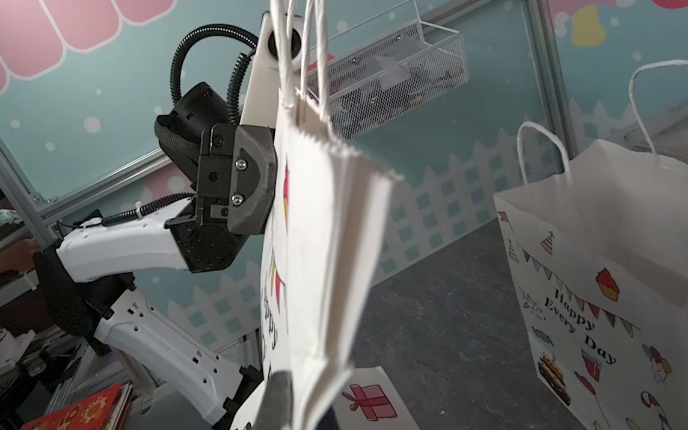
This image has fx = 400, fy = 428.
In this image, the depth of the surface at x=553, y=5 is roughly 0.808 meters.
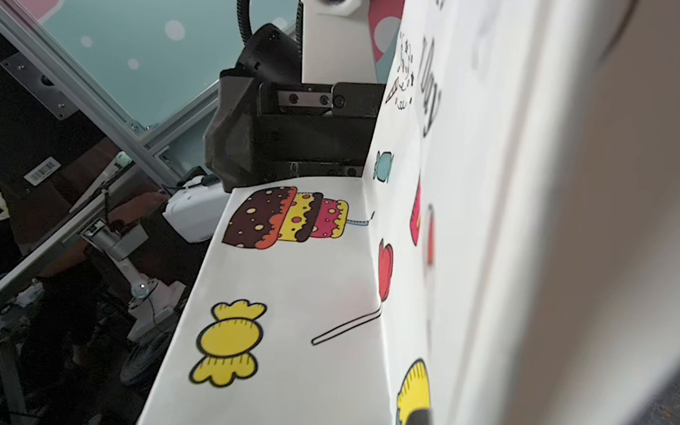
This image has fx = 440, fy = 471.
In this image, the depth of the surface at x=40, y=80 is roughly 0.869 meters.
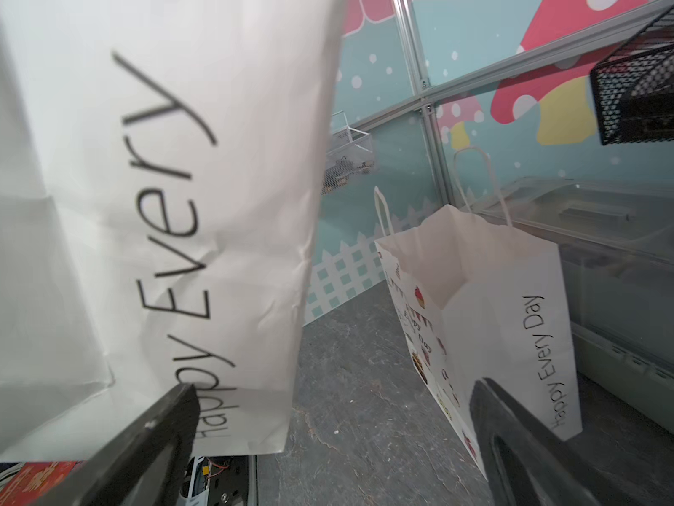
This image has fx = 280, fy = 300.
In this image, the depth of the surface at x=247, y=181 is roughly 0.065 meters.
